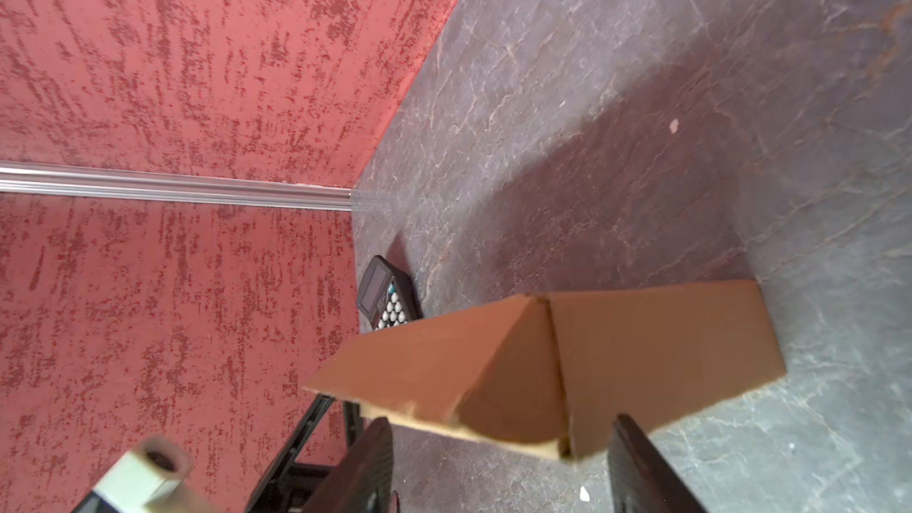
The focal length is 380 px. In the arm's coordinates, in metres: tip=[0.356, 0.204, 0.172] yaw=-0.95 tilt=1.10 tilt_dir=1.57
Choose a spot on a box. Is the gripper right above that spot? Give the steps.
Box: at (523, 373)
Spot straight below the gripper: (513, 430)
Offset right in the picture ≈ 0.001 m
Offset up in the picture ≈ 0.013 m
Picture right, in the arm's axes = (cos(yaw), sin(yaw)) = (cos(-0.95), sin(-0.95)) = (0.582, -0.813)
Picture up, in the arm's axes = (-sin(yaw), cos(yaw)) = (0.813, 0.582)
Move = offset right * picture right + offset up * picture up = 0.001 * (0.582, -0.813) + 0.013 * (0.813, 0.582) = (0.011, 0.007) m
Target = tip + move = (0.356, 0.204) + (0.011, 0.007) = (0.367, 0.211) m
Length of the move = sqrt(0.011^2 + 0.007^2) = 0.013 m
Lined up (within 0.02 m)? 0.013 < 0.02, so yes
